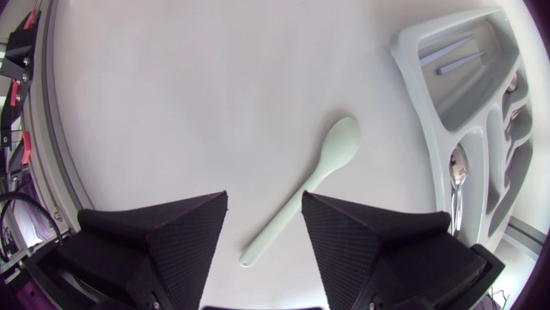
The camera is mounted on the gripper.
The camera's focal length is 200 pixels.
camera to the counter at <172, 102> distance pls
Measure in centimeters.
Around 12.7 centimeters.
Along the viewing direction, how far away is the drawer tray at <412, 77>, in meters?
Roughly 0.095 meters from the viewpoint.
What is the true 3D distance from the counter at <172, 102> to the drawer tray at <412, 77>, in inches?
Around 6.5 inches.
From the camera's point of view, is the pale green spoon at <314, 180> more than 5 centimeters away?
yes
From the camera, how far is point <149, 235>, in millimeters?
41 millimeters or so.
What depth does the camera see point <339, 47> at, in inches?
4.8 inches or so.
